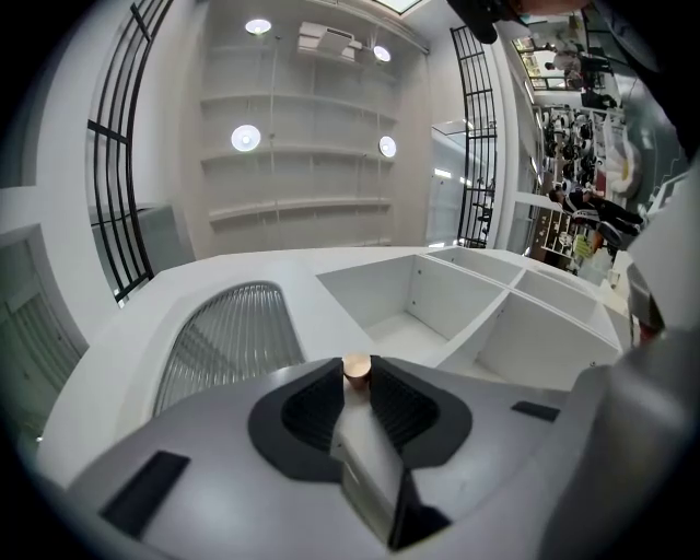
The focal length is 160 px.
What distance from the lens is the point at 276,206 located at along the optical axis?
3608mm

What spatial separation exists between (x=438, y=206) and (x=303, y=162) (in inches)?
167.95

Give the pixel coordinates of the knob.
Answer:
[358, 368]

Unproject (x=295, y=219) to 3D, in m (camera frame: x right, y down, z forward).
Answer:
(-1.501, -1.548, 4.011)

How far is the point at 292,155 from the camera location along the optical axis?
3295 millimetres

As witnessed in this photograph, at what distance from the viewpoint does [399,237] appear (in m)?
5.574

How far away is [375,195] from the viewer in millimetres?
4766

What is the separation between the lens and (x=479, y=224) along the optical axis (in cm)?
368.7

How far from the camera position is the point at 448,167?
4.359 metres

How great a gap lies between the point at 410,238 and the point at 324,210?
2.946 meters

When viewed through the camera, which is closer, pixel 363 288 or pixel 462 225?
pixel 363 288

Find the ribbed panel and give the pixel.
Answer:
[224,343]

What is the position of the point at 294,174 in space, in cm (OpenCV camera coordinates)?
(-144.7, -256.6, 352.7)

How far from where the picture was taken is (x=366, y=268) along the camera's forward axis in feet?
1.547

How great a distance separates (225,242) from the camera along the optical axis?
132.54 inches

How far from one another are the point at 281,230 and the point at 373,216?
2805 millimetres

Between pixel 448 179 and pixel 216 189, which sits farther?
pixel 448 179

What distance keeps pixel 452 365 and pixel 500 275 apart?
547 millimetres

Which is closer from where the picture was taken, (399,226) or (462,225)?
(462,225)
